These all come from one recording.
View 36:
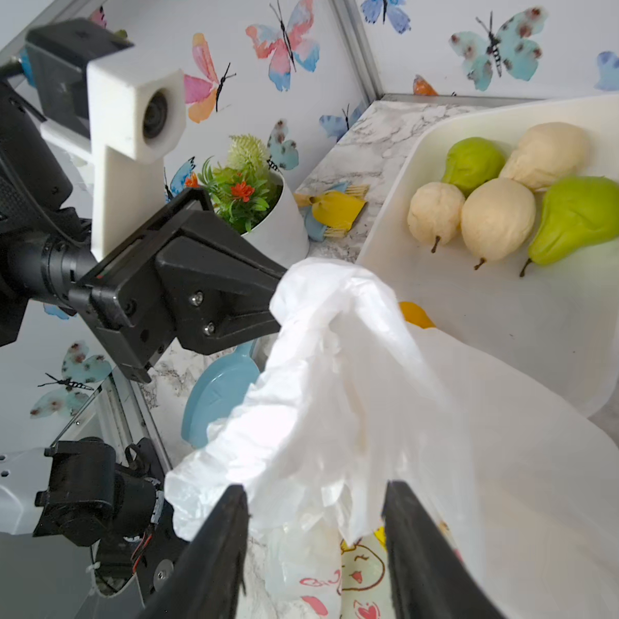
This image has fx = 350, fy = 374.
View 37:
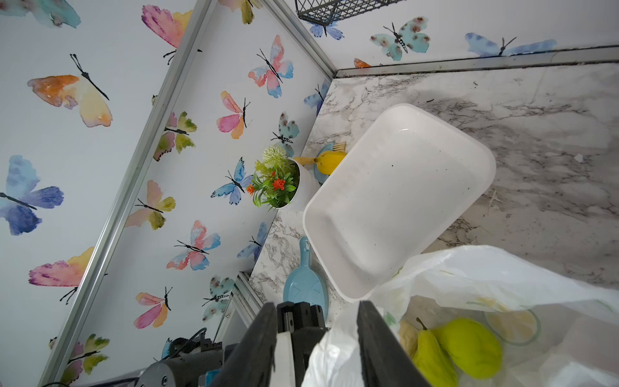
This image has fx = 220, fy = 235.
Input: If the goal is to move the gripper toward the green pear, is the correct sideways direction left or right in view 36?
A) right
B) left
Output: A) right
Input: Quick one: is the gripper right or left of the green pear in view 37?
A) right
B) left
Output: B) left
